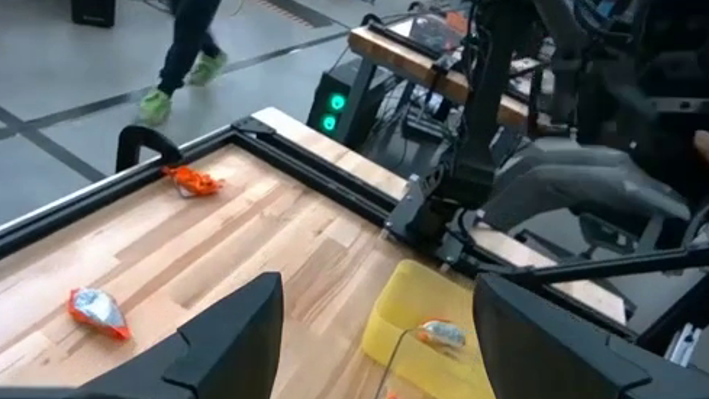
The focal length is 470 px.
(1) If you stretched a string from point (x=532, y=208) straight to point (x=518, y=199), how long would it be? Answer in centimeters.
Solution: 7.9 centimeters
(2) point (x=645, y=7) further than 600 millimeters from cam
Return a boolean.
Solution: false
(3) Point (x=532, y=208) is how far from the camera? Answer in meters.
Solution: 2.216 meters
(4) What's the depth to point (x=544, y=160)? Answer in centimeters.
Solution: 213.5 centimeters
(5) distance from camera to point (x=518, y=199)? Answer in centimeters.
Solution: 221.9 centimeters
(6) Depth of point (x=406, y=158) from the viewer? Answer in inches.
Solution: 108.2 inches
